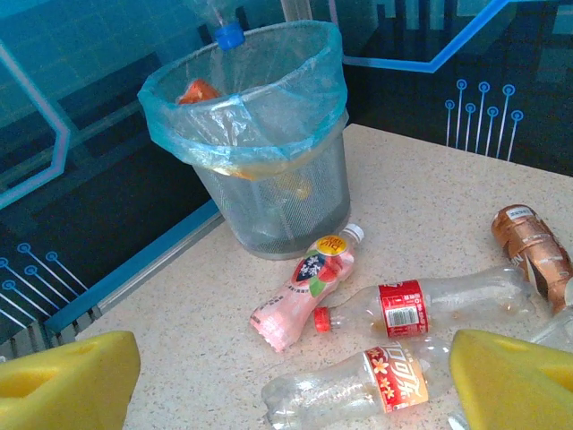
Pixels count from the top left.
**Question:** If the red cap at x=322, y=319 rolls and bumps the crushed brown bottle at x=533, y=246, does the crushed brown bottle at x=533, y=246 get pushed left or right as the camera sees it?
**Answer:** right

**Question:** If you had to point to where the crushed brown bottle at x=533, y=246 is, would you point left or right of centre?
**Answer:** right

